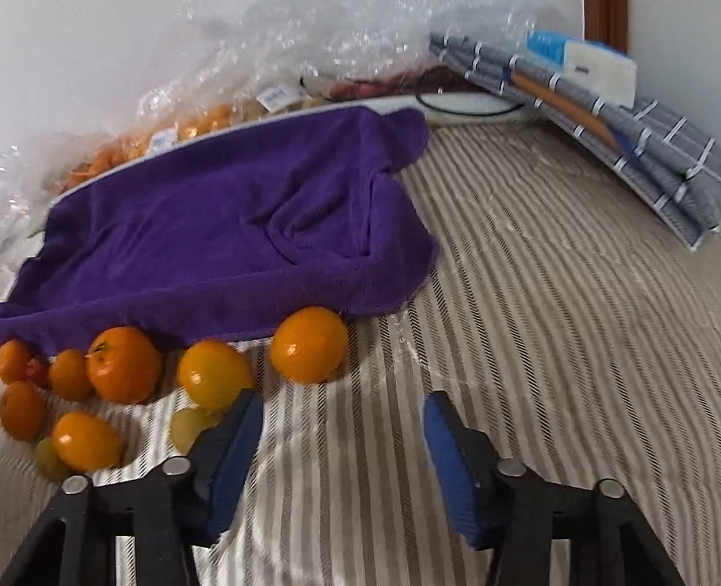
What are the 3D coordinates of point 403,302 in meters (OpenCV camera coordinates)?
(0.022, 0.005, 0.184)

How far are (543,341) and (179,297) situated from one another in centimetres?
17.9

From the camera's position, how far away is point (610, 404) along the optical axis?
0.13m

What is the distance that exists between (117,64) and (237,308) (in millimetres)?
484

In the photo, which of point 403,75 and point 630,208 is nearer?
point 630,208

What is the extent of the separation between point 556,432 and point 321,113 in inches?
11.56

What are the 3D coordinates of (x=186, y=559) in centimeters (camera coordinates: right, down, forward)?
(-3.1, 4.8, 4.5)

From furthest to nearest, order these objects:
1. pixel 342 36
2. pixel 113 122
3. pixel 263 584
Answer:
pixel 113 122
pixel 342 36
pixel 263 584

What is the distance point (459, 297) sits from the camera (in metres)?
0.18

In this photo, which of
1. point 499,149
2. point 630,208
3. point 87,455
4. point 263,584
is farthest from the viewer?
point 499,149

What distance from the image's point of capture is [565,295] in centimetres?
17.2

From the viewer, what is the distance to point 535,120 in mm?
298

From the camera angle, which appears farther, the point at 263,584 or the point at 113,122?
the point at 113,122

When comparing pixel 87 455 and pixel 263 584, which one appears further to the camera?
pixel 87 455

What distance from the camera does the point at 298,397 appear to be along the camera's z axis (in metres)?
0.16

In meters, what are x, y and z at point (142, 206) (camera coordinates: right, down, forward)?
(-0.213, -0.088, 0.299)

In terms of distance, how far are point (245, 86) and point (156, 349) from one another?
353 mm

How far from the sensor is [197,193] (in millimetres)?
290

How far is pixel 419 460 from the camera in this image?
13.1cm

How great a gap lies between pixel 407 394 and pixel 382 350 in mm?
26

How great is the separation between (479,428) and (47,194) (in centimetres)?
50.5

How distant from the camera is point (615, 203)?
21.6 centimetres

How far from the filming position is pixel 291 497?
0.414 ft
